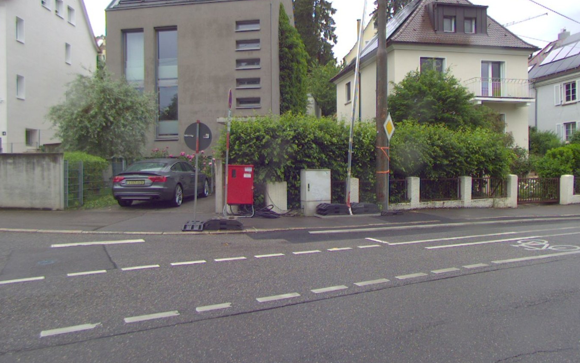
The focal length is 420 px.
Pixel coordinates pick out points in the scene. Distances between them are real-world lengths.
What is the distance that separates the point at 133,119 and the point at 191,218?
732 cm

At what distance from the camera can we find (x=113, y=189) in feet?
38.2

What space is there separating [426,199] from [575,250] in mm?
6329

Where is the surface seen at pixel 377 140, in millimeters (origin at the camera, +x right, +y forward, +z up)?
(2595, 12509, 1158)

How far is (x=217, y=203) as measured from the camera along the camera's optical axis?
11212mm

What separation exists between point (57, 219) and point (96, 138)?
618 centimetres

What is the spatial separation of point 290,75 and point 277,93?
4.04 ft

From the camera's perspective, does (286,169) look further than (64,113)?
No

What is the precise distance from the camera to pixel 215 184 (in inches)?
441

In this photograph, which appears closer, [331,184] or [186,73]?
[331,184]

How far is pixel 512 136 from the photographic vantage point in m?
25.4

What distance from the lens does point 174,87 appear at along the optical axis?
66.8 feet

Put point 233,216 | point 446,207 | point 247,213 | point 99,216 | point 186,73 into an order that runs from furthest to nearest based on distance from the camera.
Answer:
point 186,73 → point 446,207 → point 247,213 → point 99,216 → point 233,216

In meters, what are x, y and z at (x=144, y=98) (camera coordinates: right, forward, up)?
(-5.58, 15.91, 3.05)

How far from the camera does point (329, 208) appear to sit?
11230 millimetres

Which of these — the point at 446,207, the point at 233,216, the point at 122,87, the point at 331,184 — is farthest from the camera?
the point at 122,87

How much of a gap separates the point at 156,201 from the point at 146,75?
27.0ft

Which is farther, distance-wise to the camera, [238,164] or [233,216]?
[238,164]

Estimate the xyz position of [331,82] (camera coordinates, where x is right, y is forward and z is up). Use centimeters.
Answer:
(389, 3978, 901)

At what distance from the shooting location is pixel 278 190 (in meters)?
11.3

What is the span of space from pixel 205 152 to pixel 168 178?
674 cm

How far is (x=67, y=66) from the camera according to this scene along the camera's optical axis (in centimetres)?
2734

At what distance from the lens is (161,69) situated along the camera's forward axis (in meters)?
19.1
